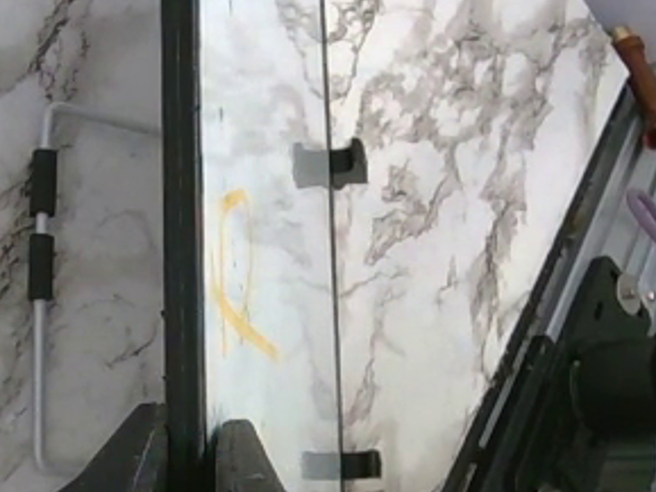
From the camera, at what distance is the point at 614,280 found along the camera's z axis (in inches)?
25.23

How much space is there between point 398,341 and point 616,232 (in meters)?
0.26

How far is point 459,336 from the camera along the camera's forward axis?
0.53 metres

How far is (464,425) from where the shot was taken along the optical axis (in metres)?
0.51

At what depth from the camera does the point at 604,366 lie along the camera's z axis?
563 mm

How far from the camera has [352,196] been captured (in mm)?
487

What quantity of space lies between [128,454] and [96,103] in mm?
295

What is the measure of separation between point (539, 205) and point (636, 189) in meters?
0.13

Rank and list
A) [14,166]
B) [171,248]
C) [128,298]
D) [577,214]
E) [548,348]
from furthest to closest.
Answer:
[577,214] → [548,348] → [128,298] → [14,166] → [171,248]

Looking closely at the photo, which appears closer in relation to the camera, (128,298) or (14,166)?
(14,166)

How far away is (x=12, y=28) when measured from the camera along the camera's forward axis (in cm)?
36.6

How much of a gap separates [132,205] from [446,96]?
24.6 centimetres

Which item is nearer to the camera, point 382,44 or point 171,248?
point 171,248

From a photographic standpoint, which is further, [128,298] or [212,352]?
[128,298]

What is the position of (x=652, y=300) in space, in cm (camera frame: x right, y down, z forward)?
(23.6, 4.1, 67.9)

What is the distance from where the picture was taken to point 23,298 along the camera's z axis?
0.34 metres

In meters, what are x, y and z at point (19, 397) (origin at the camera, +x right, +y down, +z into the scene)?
(-0.120, 0.059, 0.332)

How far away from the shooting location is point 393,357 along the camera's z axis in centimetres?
48.4

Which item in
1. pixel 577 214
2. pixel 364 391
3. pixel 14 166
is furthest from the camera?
pixel 577 214

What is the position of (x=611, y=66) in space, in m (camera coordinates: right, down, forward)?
(0.212, -0.134, 0.714)

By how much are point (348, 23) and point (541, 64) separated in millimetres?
188

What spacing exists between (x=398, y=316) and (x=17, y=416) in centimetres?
22.8

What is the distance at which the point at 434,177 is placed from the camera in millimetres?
539
